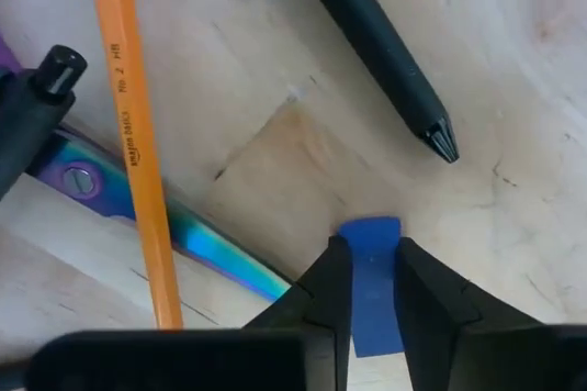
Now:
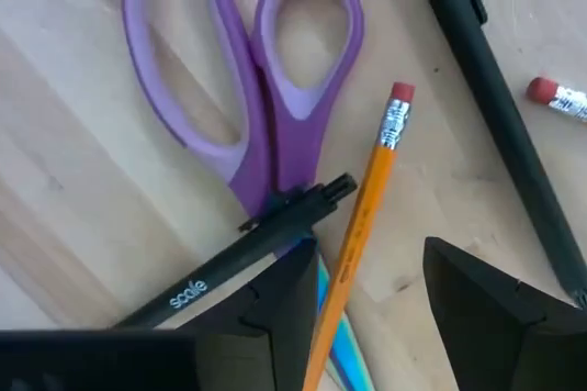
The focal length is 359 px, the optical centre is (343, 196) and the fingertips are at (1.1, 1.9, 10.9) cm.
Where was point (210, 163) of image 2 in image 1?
out of view
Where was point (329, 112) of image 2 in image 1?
out of view
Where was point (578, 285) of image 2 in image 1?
[428, 122]
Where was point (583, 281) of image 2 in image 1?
[433, 117]
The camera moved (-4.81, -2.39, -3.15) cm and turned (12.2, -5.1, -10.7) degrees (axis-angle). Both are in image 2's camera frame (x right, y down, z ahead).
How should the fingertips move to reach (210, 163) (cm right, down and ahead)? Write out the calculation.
In image 1: out of view, so can't triangulate
Estimated depth: about 12.4 cm
Right of the camera = (x - centre x) * depth / focal length = (210 - 343) * 12.4 / 359 = -4.6 cm
Down from the camera = (y - centre y) * depth / focal length = (163 - 196) * 12.4 / 359 = -1.1 cm
From the fingertips = (right, down, depth) - fingertips = (-4.6, -1.1, 12.4) - (1.1, 1.9, 10.9) = (-5.7, -3.0, 1.5) cm
Would the fingertips close on that exact spot? no
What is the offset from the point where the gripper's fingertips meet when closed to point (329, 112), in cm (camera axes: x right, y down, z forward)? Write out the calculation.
In image 1: out of view, so can't triangulate
Estimated depth: about 11.8 cm
Right of the camera = (x - centre x) * depth / focal length = (329 - 343) * 11.8 / 359 = -0.5 cm
Down from the camera = (y - centre y) * depth / focal length = (112 - 196) * 11.8 / 359 = -2.8 cm
From the fingertips = (right, down, depth) - fingertips = (-0.5, -2.8, 11.8) - (1.1, 1.9, 10.9) = (-1.6, -4.7, 0.9) cm
Would the fingertips close on that exact spot? no
